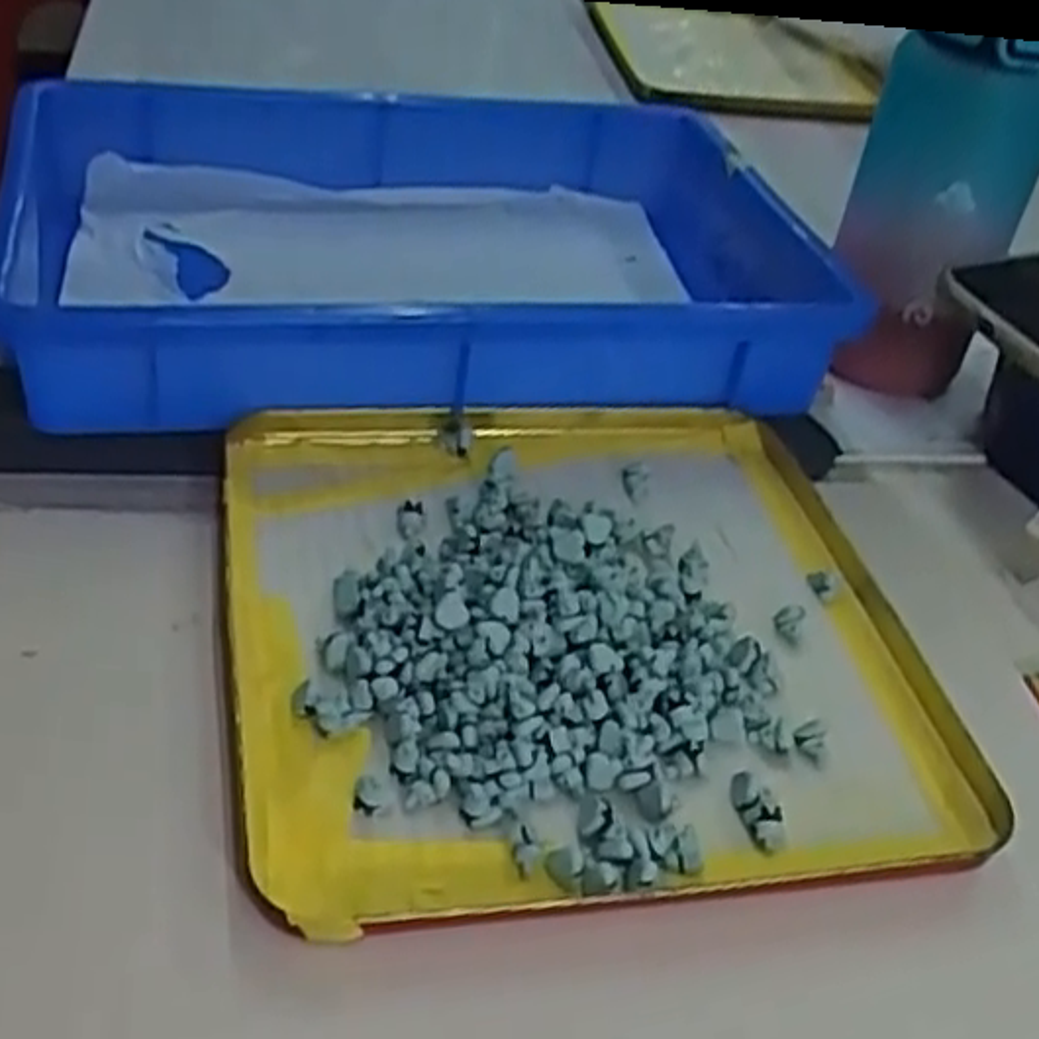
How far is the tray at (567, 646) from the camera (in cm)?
44.6
